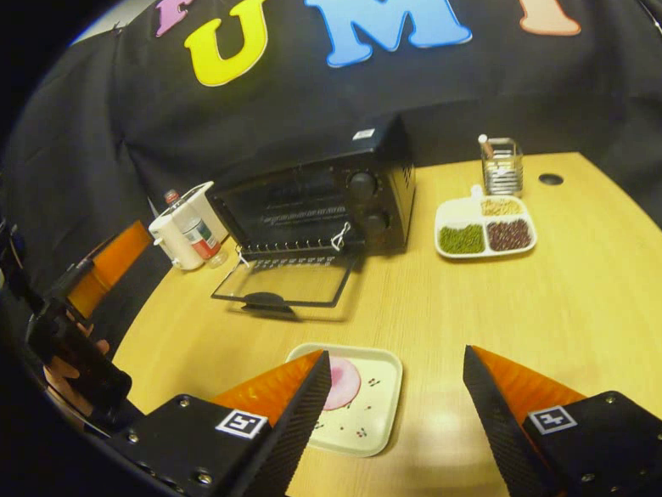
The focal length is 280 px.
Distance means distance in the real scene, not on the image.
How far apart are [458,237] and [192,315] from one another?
581mm

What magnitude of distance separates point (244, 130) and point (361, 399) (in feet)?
2.726

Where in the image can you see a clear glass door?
(285,282)

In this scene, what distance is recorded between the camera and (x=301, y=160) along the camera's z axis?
411 mm

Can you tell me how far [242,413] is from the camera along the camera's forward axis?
7.7cm

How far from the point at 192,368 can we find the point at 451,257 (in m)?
0.512

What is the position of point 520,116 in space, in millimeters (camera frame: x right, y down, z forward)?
(438, -371, 464)

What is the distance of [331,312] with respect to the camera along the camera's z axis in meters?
0.404

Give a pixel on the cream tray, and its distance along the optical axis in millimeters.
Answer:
(371, 414), 245 millimeters

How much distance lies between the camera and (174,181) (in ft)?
3.100

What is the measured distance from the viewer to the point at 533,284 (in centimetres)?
27.7

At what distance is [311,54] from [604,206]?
77.4 centimetres

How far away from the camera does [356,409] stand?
258mm

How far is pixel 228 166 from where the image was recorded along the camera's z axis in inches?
33.96

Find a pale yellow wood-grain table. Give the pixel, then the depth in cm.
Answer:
(569, 304), 22.6 cm

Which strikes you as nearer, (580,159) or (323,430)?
(323,430)

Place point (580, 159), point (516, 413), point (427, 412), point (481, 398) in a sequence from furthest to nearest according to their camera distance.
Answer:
point (580, 159) → point (427, 412) → point (481, 398) → point (516, 413)

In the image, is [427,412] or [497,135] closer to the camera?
[427,412]

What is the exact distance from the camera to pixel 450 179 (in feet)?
1.890

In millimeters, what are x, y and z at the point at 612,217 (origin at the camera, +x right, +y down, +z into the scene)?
(472, -60, 271)

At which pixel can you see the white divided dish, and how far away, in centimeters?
(485, 227), 38.6 centimeters
